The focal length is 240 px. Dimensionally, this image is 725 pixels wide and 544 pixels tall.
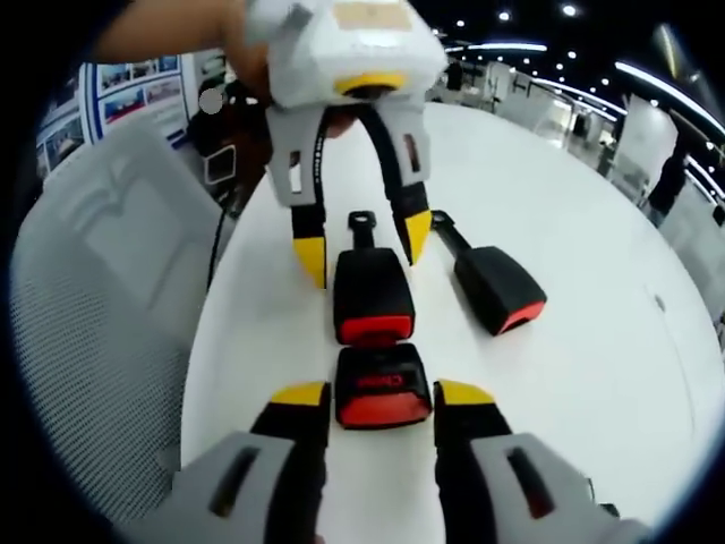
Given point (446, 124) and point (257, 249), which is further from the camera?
point (446, 124)

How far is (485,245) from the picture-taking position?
0.748ft

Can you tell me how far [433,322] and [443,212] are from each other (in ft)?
0.466

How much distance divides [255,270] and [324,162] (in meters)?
0.255

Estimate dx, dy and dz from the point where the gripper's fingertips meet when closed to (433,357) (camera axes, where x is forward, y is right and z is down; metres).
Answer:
(0.024, 0.038, -0.008)

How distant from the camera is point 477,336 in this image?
15.9 cm

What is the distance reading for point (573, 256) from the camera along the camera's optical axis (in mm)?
224

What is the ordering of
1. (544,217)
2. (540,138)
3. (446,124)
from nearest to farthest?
(544,217) < (446,124) < (540,138)

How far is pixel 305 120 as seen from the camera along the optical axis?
0.349 ft

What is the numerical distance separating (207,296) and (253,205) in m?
0.151

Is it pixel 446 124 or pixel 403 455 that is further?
pixel 446 124

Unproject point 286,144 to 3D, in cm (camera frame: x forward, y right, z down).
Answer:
(11.3, -4.7, -7.4)

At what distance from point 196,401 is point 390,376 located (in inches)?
5.41

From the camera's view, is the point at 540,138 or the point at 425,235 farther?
the point at 540,138

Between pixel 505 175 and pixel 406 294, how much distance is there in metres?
0.387

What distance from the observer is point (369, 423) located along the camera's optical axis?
0.102 meters

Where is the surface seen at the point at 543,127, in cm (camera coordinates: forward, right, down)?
(88.6, 97.9, -84.8)

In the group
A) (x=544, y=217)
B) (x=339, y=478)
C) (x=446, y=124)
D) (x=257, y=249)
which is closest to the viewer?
(x=339, y=478)

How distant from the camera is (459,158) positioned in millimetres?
411

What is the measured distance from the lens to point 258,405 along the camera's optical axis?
0.408ft

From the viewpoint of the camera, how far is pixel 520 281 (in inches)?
6.05

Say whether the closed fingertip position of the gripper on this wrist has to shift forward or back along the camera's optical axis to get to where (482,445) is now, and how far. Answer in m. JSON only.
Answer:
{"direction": "back", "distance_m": 0.073}

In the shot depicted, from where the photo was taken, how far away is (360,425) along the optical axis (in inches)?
4.20

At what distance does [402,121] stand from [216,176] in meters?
1.922

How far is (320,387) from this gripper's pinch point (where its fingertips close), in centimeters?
4.0

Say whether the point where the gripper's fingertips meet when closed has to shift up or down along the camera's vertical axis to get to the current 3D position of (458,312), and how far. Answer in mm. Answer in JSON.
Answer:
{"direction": "up", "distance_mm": 35}

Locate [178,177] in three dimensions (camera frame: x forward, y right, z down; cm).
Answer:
(17.9, -20.6, -10.8)
